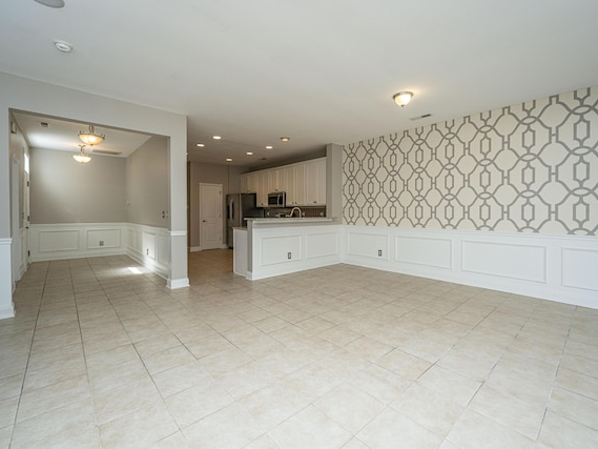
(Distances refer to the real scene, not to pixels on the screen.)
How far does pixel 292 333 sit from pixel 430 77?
324 cm

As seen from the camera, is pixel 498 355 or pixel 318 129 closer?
pixel 498 355

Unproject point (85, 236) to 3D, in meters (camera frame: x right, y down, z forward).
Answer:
(-5.50, 0.30, 7.38)

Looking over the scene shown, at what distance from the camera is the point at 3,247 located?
3.21m

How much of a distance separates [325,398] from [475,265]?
3.78m

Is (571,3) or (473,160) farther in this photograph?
(473,160)

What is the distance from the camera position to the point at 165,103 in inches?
159

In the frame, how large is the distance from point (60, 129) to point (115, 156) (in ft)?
7.94

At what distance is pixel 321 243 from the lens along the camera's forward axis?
6.11 m

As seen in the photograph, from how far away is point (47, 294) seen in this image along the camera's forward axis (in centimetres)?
411

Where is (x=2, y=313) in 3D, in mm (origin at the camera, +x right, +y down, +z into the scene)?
(-3277, 990, 3195)

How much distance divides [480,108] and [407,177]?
1590mm

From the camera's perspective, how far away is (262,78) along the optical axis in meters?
3.26

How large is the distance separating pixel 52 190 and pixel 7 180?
461 cm

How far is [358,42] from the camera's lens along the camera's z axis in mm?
2560

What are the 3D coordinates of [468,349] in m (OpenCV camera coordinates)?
(1.48, 1.09, 2.37)

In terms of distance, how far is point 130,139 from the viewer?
592 centimetres

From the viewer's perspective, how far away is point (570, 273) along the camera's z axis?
3.53 metres

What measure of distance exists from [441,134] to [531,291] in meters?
2.81

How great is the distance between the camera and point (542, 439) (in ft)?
4.67

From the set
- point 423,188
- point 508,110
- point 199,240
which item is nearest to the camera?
point 508,110

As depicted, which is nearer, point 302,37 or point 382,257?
point 302,37

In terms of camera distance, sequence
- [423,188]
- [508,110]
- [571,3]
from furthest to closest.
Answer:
[423,188] → [508,110] → [571,3]
